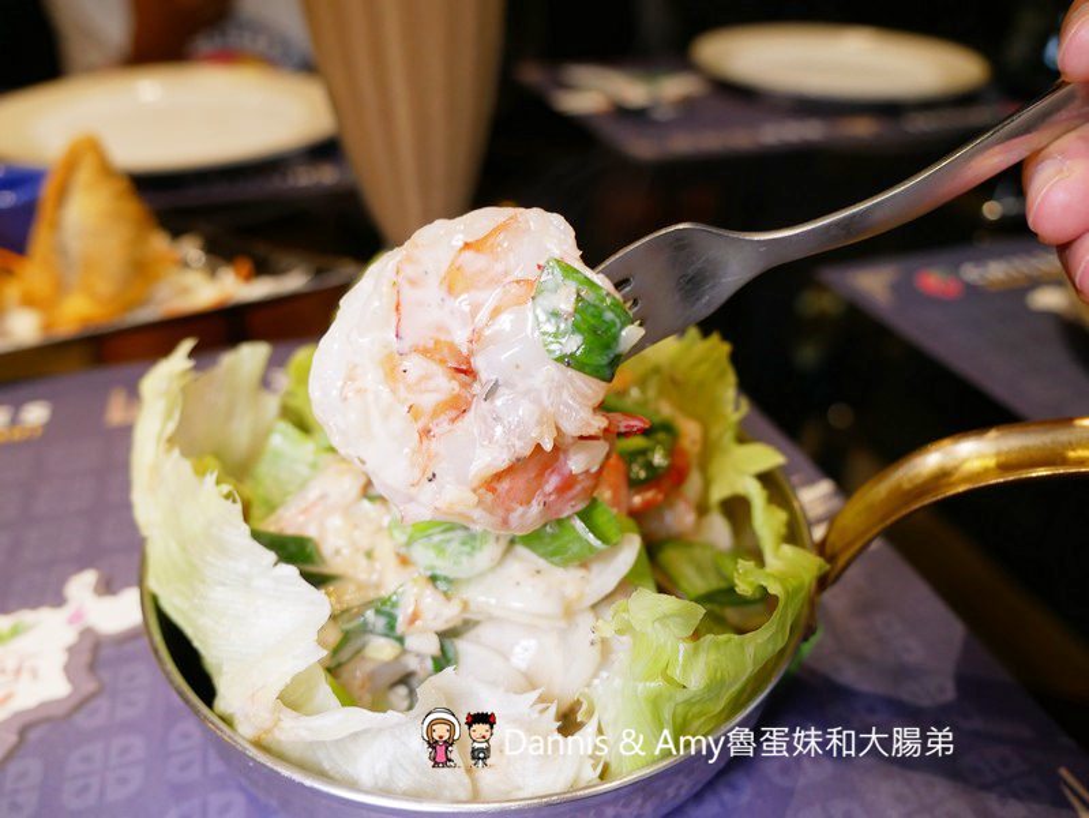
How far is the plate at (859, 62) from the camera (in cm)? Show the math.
Endpoints: (689, 55), (991, 72)
Actual size ≈ 25.4 cm
Size in pixels = √((991 − 689)² + (72 − 55)²) = 302 px
Focal length ≈ 820 px
Distance = focal length × actual size ÷ size in pixels = 820 × 25.4 ÷ 302 = 69.0 cm
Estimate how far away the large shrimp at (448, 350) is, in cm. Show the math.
Endpoints: (493, 206), (493, 532)
Actual size ≈ 6.7 cm
Size in pixels = 532 − 206 = 326 px
Distance = focal length × actual size ÷ size in pixels = 820 × 6.7 ÷ 326 = 16.9 cm
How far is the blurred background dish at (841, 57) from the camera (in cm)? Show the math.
Endpoints: (693, 63), (989, 63)
Actual size ≈ 25.0 cm
Size in pixels = 989 − 693 = 296 px
Distance = focal length × actual size ÷ size in pixels = 820 × 25.0 ÷ 296 = 69.3 cm
